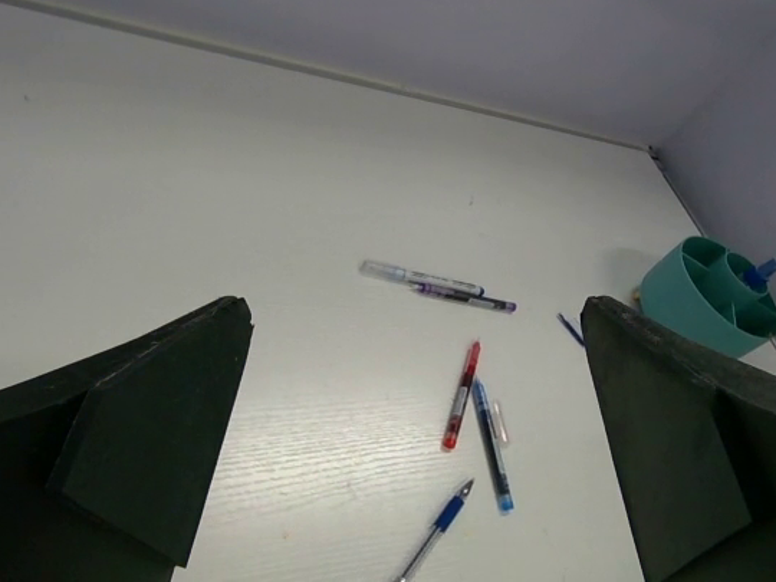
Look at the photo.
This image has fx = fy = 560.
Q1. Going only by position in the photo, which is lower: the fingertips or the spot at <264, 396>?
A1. The spot at <264, 396>

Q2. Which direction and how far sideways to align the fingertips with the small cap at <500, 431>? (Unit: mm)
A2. Right: 63 mm

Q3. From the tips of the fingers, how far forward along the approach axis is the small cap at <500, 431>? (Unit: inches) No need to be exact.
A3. 4 in

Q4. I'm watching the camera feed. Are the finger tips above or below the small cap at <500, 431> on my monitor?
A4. Above

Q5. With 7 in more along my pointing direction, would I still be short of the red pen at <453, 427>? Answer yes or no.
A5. No

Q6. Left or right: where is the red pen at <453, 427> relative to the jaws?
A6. Right

